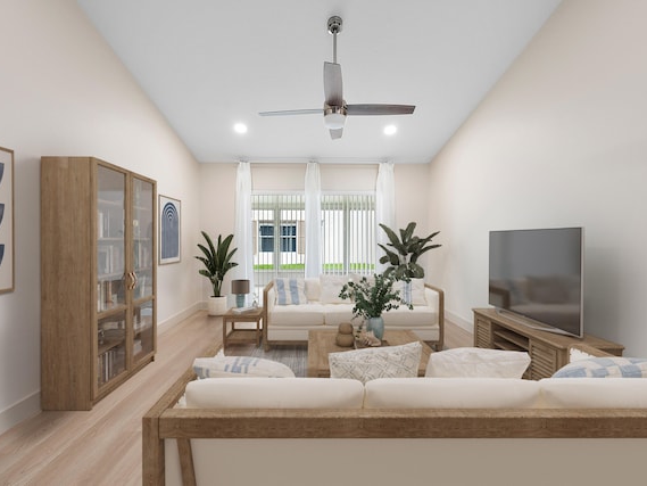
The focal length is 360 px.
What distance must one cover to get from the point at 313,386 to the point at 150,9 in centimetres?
356

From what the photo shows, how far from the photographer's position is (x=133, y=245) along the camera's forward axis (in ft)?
11.0

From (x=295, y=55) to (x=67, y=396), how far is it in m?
3.70

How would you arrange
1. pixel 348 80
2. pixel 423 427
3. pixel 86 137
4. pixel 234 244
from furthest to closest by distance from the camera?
1. pixel 234 244
2. pixel 348 80
3. pixel 86 137
4. pixel 423 427

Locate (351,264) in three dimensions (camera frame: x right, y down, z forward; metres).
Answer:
(0.52, 0.40, 6.73)

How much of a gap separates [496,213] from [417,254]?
1532 mm

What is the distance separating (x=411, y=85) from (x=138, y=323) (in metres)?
3.98

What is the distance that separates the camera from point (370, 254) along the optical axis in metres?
6.67

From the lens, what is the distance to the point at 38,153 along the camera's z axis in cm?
266

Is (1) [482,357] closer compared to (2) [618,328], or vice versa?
(1) [482,357]

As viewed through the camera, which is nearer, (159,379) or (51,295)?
(51,295)

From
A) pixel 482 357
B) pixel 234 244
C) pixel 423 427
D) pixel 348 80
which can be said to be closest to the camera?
pixel 423 427

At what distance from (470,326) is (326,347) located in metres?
2.65

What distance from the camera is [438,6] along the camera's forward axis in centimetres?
326

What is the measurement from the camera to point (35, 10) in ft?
8.60

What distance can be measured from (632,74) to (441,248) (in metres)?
3.65

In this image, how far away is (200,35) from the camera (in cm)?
354

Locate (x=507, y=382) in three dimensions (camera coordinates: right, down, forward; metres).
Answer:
(0.65, 0.49, 1.30)

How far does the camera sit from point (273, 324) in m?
4.18

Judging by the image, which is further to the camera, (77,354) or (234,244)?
(234,244)

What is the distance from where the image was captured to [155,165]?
4.66m

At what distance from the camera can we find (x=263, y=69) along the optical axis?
4.05m

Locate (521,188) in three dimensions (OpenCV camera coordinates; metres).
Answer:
(2.09, -0.58, 3.91)
